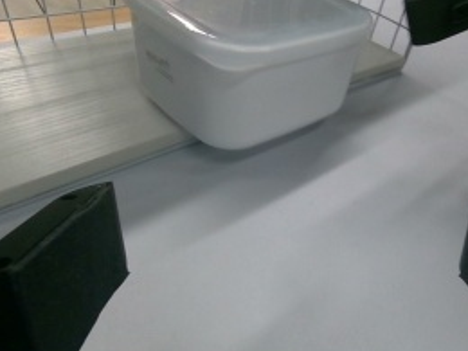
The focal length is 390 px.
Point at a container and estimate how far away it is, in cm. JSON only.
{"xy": [249, 58], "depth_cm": 18.4}
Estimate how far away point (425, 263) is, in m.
0.204
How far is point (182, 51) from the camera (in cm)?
19.3
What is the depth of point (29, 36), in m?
0.306
